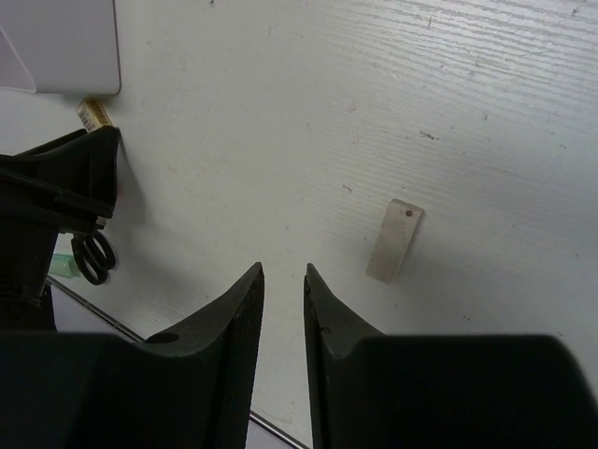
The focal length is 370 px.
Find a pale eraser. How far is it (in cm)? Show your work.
Pixel: (402, 219)
Endpoints: (379, 235), (407, 247)
Size in the image = √((407 − 379)² + (247 − 235)²) = 30 px
Actual size ≈ 1.9 cm
Depth = focal length × actual size / size in the image = 370 × 1.9 / 30 = 23.4 cm
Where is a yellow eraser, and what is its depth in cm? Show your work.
Pixel: (92, 114)
Endpoints: (81, 121), (103, 109)
Size in the image = √((103 − 81)² + (121 − 109)²) = 25 px
Actual size ≈ 2.3 cm
Depth = focal length × actual size / size in the image = 370 × 2.3 / 25 = 34.0 cm
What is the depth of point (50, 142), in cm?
31.8
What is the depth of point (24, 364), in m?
0.03
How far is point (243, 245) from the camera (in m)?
0.30
